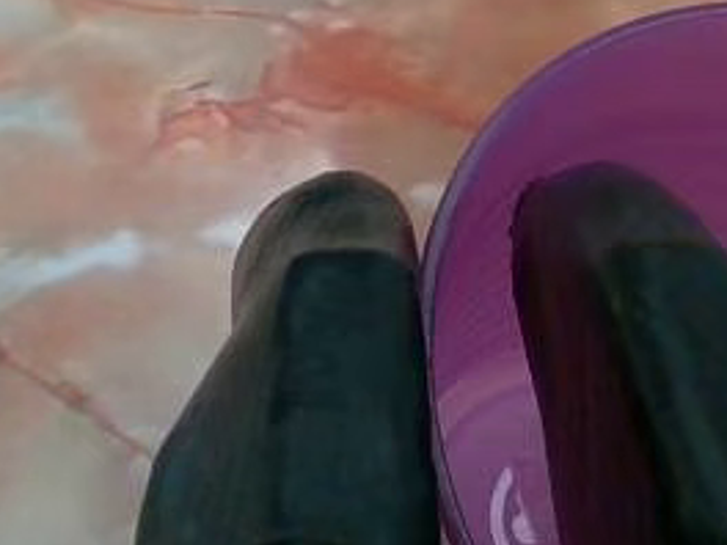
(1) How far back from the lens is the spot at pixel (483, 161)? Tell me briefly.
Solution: In this image, the depth of the spot at pixel (483, 161) is roughly 0.110 m.
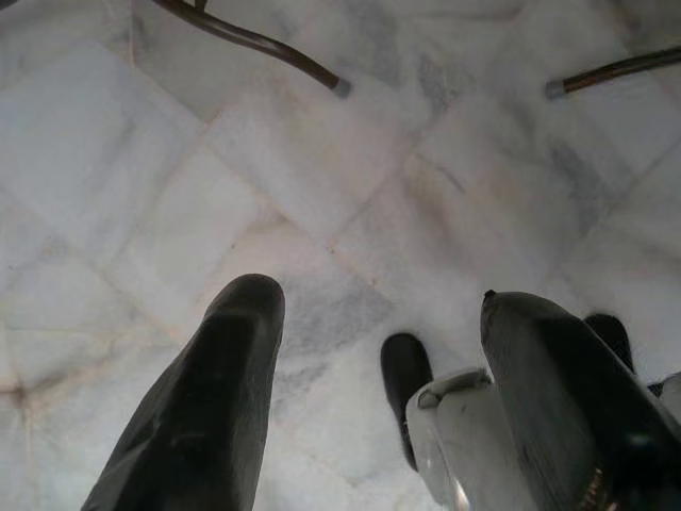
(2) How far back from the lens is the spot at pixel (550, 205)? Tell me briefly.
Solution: In this image, the depth of the spot at pixel (550, 205) is roughly 0.665 m.
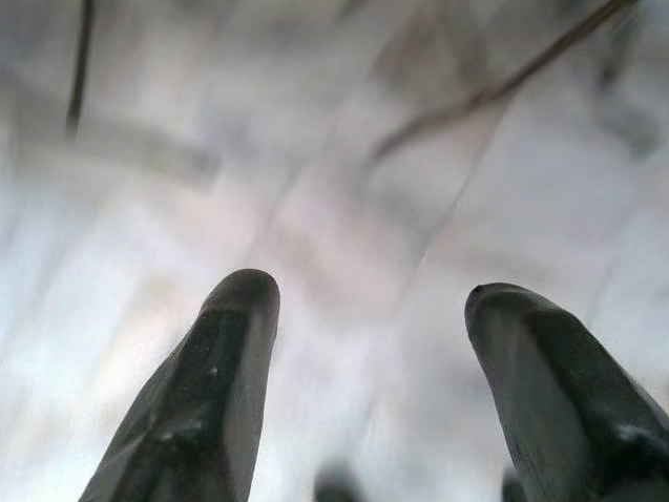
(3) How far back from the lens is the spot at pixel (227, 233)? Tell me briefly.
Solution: In this image, the depth of the spot at pixel (227, 233) is roughly 0.822 m.
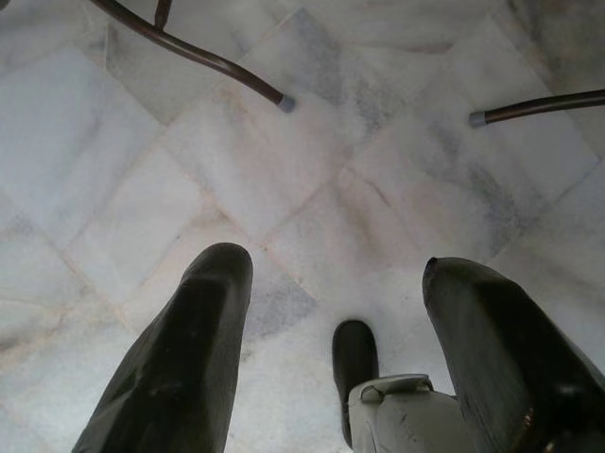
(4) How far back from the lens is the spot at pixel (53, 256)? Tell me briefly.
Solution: In this image, the depth of the spot at pixel (53, 256) is roughly 0.670 m.
